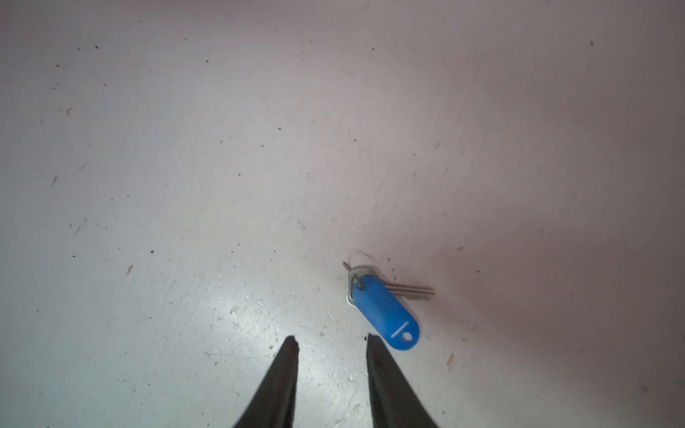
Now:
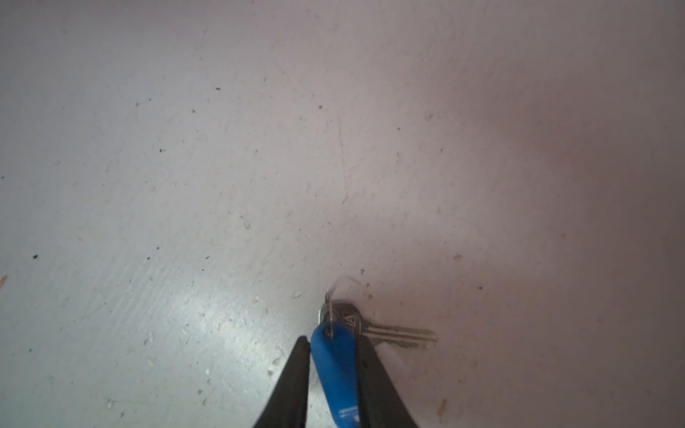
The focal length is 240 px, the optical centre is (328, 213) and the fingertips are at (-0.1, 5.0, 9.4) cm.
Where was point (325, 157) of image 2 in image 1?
[359, 177]
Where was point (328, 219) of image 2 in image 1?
[362, 222]
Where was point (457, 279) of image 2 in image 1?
[460, 265]
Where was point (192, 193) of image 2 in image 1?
[262, 205]
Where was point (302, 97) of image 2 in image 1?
[341, 133]
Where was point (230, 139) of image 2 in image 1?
[289, 165]
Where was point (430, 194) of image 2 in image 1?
[438, 202]
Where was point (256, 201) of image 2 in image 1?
[309, 210]
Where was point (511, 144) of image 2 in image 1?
[500, 164]
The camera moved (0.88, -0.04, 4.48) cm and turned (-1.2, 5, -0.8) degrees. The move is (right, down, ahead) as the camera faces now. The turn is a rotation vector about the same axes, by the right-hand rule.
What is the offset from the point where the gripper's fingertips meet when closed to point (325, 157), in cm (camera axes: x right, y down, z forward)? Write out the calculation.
In image 1: (359, 177)
Lens distortion: small
Without the rotation = (359, 177) rotated by (1.2, -5, 0.8) degrees = (338, 172)
Disparity in y = 172 − 157 = 15 px
Pixels from centre = 172 − 213 = -41 px
Depth = (focal length × move down − pixels from centre × move ahead) ÷ disparity = (240 × (-0.04) − (-41) × 4.48) ÷ 15 = (-9.6 − (-183.68)) ÷ 15 = 174.08 ÷ 15 = 11.6 cm
Right of the camera ≈ -0.2 cm
Down from the camera ≈ -2.5 cm
From the fingertips = (right, down, depth) − fingertips = (-0.2, -2.5, 11.6) − (-0.1, 5.0, 9.4) = (-0.1, -7.5, 2.2) cm
Is that point where the fingertips would close? no
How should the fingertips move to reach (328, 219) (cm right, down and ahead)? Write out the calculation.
In image 1: (362, 222)
Lens distortion: small
Without the rotation = (362, 222) rotated by (1.2, -5, 0.8) degrees = (341, 217)
Disparity in x = 341 − 328 = 13 px
Pixels from centre = 341 − 328 = 13 px
Depth = (focal length × move right − pixels from centre × move ahead) ÷ disparity = (240 × 0.88 − 13 × 4.48) ÷ 13 = (211.2 − 58.24) ÷ 13 = 152.96 ÷ 13 = 11.8 cm
Right of the camera = (x − centre x) × depth ÷ focal length = (328 − 328) × 11.8 ÷ 240 = 0.0 cm
Down from the camera = (y − centre y) × depth ÷ focal length = (219 − 213) × 11.8 ÷ 240 = 0.3 cm
From the fingertips = (right, down, depth) − fingertips = (0.0, 0.3, 11.8) − (-0.1, 5.0, 9.4) = (0.1, -4.7, 2.4) cm
Is that point where the fingertips would close? no
